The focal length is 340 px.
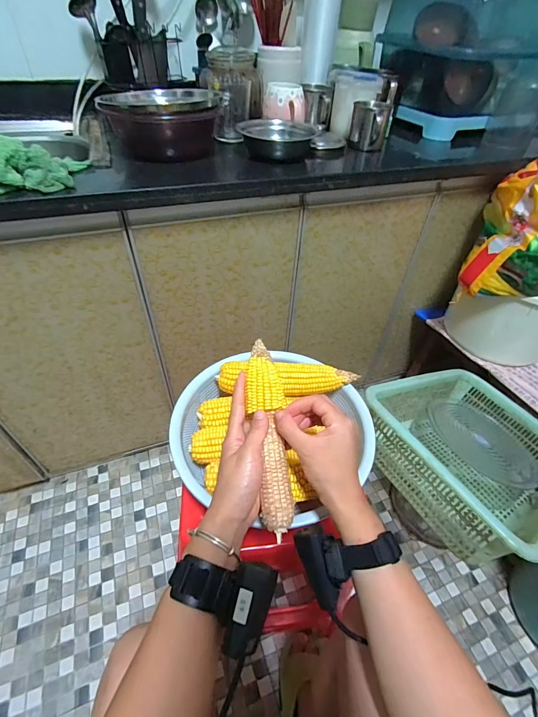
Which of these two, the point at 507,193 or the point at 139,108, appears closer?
the point at 139,108

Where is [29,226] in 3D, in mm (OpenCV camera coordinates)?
(-377, -207, 537)

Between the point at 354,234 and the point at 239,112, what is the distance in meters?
0.358

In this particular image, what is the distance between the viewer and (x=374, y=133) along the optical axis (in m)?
0.722

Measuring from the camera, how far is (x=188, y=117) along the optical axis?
2.035ft

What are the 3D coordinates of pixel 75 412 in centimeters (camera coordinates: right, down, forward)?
(-48.6, 13.5, 86.1)

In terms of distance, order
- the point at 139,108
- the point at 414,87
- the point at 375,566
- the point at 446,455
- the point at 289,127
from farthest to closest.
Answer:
the point at 414,87, the point at 446,455, the point at 289,127, the point at 139,108, the point at 375,566

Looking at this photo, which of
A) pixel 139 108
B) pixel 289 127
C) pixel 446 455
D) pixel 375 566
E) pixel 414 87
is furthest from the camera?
pixel 414 87

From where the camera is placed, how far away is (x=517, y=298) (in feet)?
2.544

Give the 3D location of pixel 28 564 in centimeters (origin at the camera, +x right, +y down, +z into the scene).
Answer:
(-60.8, 52.1, 86.3)

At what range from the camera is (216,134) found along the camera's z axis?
2.451 ft

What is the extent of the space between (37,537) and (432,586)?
1039mm

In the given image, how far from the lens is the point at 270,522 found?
35.6 cm

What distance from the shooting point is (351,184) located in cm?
65.6

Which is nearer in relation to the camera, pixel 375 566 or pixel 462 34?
pixel 375 566

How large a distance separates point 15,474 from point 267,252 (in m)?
0.888

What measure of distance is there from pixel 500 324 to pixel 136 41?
1.091 metres

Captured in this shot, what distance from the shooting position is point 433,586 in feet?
2.846

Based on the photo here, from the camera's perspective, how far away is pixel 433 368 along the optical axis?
3.896ft

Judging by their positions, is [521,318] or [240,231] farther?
[521,318]

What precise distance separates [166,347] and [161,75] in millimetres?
665

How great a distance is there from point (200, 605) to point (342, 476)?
0.567ft

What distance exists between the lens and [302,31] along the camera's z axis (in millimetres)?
809
